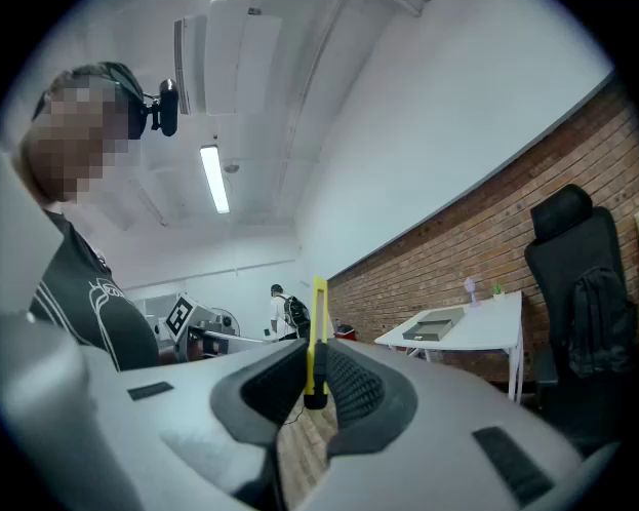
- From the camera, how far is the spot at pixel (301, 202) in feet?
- 9.4 feet.
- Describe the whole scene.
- This is a wide-angle view of an indoor room with white walls and a brick section on the right, seen from behind a gripper. A person wearing a head-mounted device stands close by on the left, and another person with a backpack is further back. On the right are a white table with a grey tray on it and a black office chair.
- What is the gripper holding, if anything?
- The gripper is holding a slim yellow and black tool upright between its jaws.
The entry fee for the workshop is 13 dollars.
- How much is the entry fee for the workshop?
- The entry fee for the workshop is 13 dollars.
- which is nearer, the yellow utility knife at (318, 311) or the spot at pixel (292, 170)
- The yellow utility knife at (318, 311).
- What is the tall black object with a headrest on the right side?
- An office chair
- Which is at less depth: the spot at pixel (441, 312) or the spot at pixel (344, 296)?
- The spot at pixel (441, 312).
